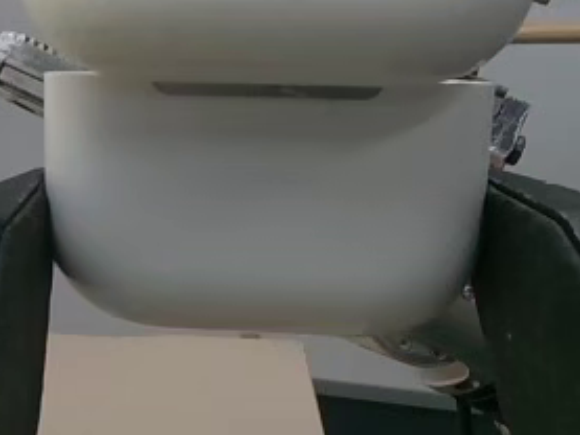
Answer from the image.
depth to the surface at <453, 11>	7.5 centimetres
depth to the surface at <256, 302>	9.2 centimetres
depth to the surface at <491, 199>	9.4 centimetres
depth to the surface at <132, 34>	7.5 centimetres
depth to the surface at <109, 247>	9.0 centimetres
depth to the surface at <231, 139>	8.8 centimetres
